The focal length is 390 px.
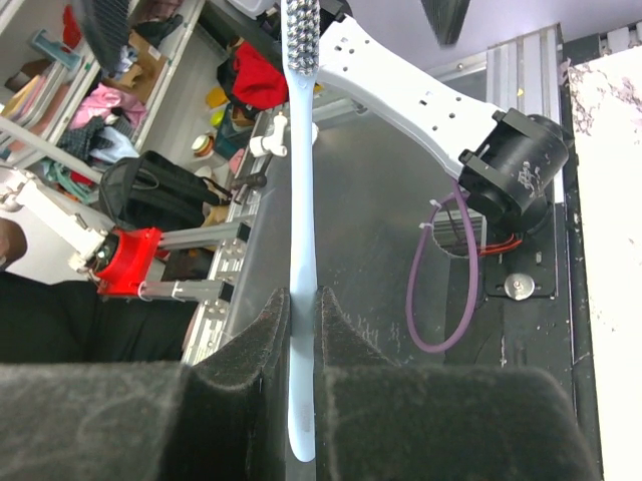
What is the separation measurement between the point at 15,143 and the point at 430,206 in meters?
1.883

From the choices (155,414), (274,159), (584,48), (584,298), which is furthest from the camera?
(274,159)

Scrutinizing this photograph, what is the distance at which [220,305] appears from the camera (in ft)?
2.240

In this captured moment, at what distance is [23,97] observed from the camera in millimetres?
1646

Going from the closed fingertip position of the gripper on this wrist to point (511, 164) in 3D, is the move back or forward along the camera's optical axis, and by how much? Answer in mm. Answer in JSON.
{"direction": "forward", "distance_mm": 189}

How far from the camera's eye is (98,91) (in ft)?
5.577

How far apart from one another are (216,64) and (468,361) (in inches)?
107.97

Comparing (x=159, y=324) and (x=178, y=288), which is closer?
(x=178, y=288)

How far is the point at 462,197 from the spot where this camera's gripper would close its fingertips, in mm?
291

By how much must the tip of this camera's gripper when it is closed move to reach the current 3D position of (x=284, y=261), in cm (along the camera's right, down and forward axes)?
(-6.0, 1.0, 50.2)

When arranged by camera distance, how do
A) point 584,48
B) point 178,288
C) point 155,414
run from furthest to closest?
1. point 178,288
2. point 584,48
3. point 155,414

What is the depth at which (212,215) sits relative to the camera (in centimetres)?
175.1

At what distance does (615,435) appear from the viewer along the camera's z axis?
330mm

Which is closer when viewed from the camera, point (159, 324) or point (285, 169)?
point (285, 169)

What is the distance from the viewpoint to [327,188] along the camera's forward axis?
2.189 feet

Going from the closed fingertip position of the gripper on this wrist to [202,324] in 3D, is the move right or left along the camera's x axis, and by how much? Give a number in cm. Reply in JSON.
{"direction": "left", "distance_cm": 21.1}

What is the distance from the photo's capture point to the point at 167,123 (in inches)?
92.44

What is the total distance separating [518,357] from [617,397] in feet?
0.276

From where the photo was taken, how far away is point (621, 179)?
0.409m

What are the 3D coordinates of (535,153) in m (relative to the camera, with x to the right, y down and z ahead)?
(0.182, -0.077, 0.336)

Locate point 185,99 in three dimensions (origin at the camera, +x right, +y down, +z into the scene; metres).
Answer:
(-0.870, -0.900, 2.445)

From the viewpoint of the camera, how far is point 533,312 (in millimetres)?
405

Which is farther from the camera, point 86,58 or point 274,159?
point 86,58

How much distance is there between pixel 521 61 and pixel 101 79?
6.134 feet

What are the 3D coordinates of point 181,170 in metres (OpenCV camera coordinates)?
(-0.618, -0.314, 1.694)

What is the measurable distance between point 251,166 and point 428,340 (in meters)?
0.520

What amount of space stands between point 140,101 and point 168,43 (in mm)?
458
